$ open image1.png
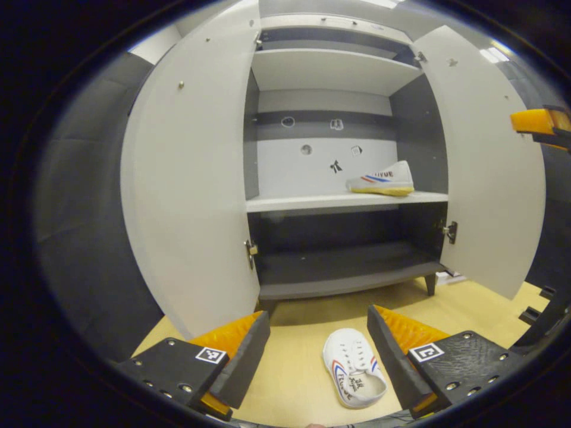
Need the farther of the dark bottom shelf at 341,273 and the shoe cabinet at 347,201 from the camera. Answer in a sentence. The more distant is the dark bottom shelf.
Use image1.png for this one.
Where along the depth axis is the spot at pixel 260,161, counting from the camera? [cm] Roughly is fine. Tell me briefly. Approximately 66 centimetres.
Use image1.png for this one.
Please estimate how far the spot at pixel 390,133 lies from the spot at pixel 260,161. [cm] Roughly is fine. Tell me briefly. Roughly 52 centimetres.
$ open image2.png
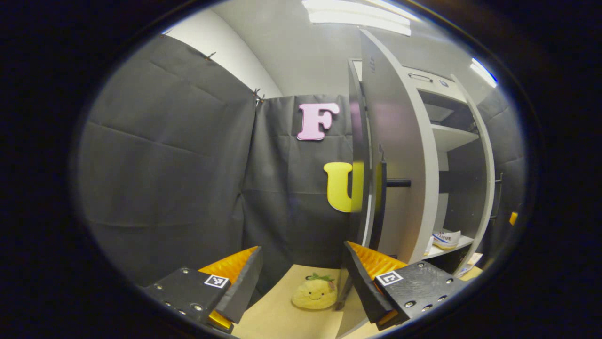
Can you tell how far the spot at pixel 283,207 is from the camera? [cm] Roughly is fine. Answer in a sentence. That's 99 centimetres.
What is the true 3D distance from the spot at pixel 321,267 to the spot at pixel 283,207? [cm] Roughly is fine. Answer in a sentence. That's roughly 57 centimetres.
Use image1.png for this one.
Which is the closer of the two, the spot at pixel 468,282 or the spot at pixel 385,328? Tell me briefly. the spot at pixel 385,328
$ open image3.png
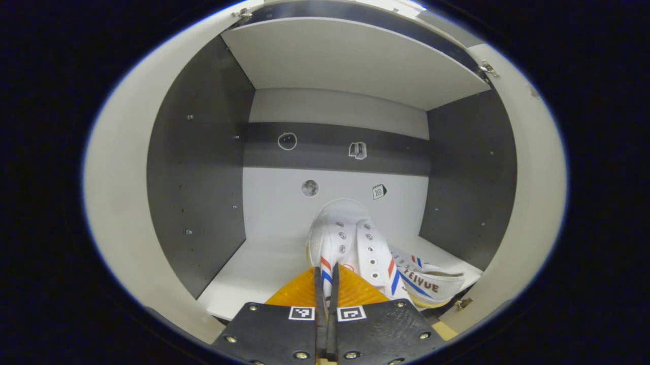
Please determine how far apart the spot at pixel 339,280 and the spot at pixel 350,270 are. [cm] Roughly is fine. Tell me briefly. Just about 2 centimetres.
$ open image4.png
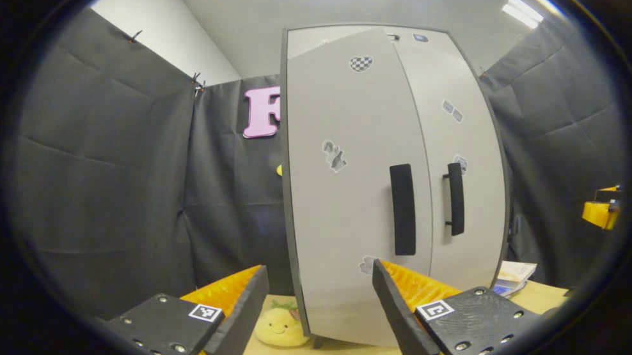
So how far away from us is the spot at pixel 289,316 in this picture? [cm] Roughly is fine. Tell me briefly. 55 centimetres from the camera.
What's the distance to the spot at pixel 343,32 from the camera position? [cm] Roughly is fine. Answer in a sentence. It's about 49 centimetres away.
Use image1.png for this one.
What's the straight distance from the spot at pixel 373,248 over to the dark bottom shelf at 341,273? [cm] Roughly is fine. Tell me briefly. Roughly 20 centimetres.
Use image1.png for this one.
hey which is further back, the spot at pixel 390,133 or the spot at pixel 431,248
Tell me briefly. The spot at pixel 390,133, I'd say.
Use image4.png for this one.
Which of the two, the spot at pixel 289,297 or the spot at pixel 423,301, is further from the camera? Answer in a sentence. The spot at pixel 289,297 is the farther one.
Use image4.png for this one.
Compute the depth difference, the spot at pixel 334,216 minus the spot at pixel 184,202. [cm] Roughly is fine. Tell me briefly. Close to -58 centimetres.
